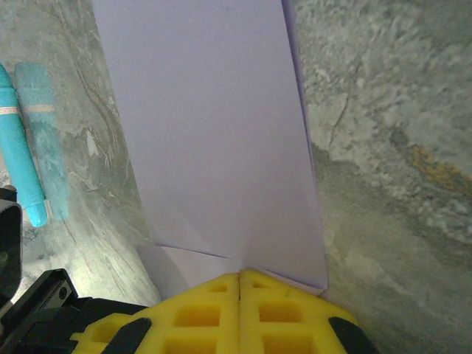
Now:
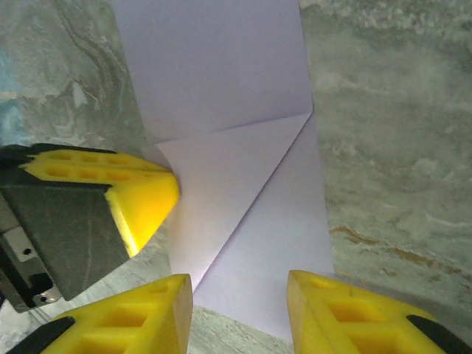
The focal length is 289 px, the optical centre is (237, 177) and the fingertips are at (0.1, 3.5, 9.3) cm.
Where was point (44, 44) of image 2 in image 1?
[63, 84]
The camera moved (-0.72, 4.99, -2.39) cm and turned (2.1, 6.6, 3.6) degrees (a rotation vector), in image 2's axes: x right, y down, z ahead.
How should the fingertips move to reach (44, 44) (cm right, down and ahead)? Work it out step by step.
Same point in image 1: (63, 84)
Lens distortion: small
Corrected for the turn = (63, 84) rotated by (-2.1, -6.6, -3.6) degrees = (11, 101)
Parallax in y = 101 − 44 = 57 px
Pixels from centre = 101 − 177 = -76 px
Depth = (focal length × move down − pixels from centre × move ahead) ÷ parallax = (289 × 4.99 − (-76) × (-2.39)) ÷ 57 = (1442.11 − 181.64) ÷ 57 = 1260.47 ÷ 57 = 22.1 cm
Right of the camera ≈ -14.9 cm
Down from the camera ≈ -10.3 cm
Offset = (right, down, depth) − fingertips = (-14.9, -10.3, 22.1) − (0.1, 3.5, 9.3) = (-15.0, -13.8, 12.8) cm
If I closed now, would that point be between the fingertips? no
